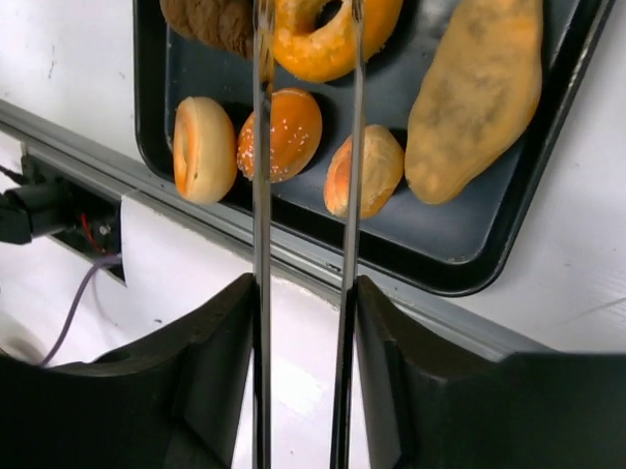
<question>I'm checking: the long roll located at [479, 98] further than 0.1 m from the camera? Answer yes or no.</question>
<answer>yes</answer>
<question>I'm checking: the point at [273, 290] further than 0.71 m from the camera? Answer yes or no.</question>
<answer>no</answer>
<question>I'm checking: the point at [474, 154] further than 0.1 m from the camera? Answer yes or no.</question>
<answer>yes</answer>
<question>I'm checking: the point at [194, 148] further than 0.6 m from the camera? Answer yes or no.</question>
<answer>no</answer>
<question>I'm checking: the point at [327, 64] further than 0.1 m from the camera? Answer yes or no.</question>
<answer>yes</answer>
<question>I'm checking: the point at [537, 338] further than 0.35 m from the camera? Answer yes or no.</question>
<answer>no</answer>
